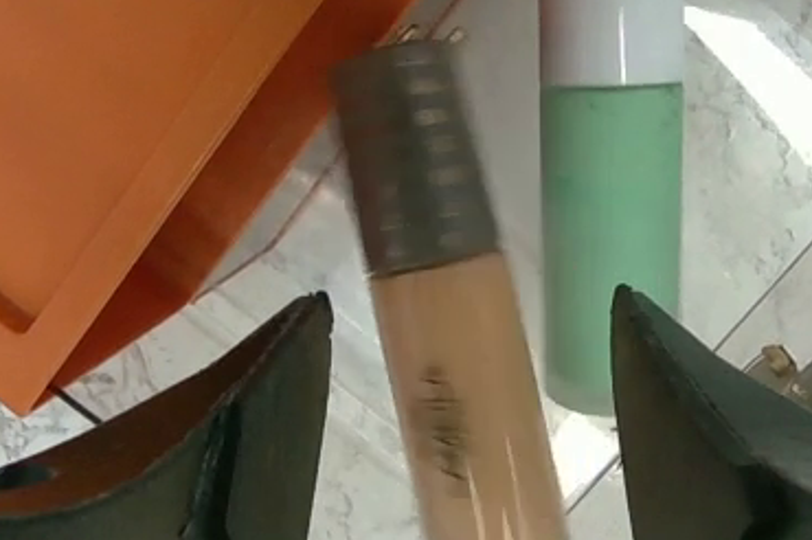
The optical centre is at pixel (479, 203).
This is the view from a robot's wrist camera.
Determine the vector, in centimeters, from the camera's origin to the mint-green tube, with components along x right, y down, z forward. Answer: (2.7, -1.3, 17.6)
